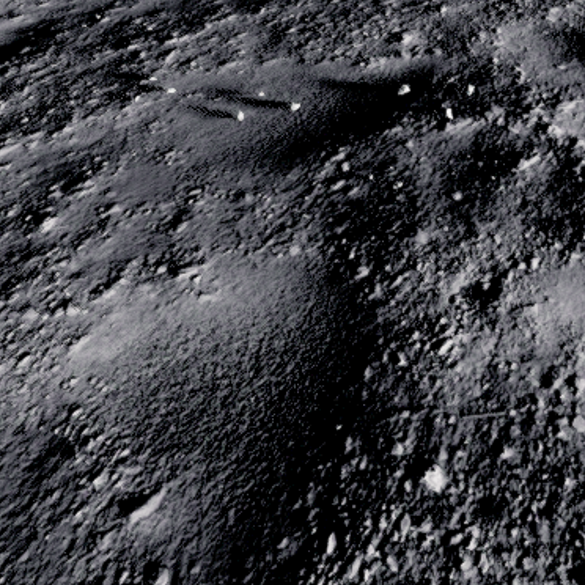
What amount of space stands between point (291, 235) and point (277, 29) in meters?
2.27

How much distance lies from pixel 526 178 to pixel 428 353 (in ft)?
3.18

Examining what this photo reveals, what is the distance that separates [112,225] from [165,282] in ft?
1.54

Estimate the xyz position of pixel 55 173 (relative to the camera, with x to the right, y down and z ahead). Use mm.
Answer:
(-1163, -601, 2497)

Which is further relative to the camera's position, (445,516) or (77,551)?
(77,551)

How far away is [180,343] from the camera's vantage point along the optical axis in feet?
5.50

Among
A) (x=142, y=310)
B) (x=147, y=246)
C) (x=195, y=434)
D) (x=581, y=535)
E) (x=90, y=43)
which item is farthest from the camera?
(x=90, y=43)

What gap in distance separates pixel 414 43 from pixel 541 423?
2.54m

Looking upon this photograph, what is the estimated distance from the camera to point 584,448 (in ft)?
4.20

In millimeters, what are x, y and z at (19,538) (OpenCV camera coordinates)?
(-656, 582, 1357)

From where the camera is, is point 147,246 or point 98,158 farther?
point 98,158

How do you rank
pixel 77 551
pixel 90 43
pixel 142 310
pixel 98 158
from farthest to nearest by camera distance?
1. pixel 90 43
2. pixel 98 158
3. pixel 142 310
4. pixel 77 551

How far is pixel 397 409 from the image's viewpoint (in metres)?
1.42

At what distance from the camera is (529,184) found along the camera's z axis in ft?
6.40

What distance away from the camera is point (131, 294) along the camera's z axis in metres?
1.85

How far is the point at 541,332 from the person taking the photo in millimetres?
1509

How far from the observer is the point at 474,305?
1.61 m

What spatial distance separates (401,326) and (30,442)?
44.1 inches

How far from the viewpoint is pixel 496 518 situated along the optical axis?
122cm

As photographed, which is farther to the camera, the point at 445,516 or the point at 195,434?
the point at 195,434

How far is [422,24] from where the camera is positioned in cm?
317

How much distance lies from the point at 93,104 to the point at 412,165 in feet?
6.63

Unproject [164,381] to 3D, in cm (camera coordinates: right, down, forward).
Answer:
(-38, 25, 159)
